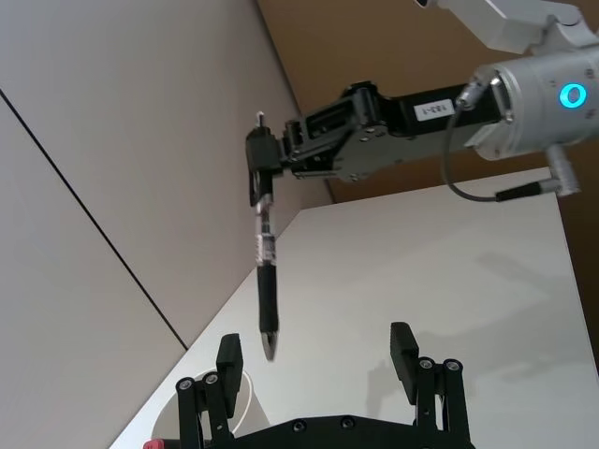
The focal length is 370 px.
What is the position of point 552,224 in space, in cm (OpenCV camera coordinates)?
(33.1, 0.7, 48.1)

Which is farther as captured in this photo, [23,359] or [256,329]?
[256,329]

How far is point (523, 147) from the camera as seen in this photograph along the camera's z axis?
21.4cm

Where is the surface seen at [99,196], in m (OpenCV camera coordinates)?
(-0.261, -0.029, 0.476)

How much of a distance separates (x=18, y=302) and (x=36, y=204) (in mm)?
109

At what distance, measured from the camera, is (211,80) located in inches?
26.34

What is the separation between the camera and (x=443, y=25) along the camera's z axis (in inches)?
25.49

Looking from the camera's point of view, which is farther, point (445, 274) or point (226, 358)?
point (445, 274)

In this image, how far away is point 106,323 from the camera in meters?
0.461

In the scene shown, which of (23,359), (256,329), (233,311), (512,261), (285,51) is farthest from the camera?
(285,51)

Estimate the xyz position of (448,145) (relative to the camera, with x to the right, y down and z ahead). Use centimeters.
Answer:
(8.7, -4.3, 21.6)

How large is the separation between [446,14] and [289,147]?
0.591 m

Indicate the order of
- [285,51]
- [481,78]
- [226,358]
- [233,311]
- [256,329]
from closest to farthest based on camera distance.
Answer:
[226,358]
[481,78]
[256,329]
[233,311]
[285,51]

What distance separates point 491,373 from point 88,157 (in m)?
0.517

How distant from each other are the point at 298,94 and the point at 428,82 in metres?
0.292

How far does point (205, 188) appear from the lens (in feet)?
2.066

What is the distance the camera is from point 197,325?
577mm

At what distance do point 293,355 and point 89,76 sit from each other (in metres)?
0.451

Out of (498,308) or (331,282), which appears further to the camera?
(331,282)

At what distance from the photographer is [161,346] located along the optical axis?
0.519 meters

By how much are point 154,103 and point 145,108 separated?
0.064 ft

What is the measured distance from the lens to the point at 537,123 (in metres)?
0.203

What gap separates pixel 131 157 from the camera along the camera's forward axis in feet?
1.709
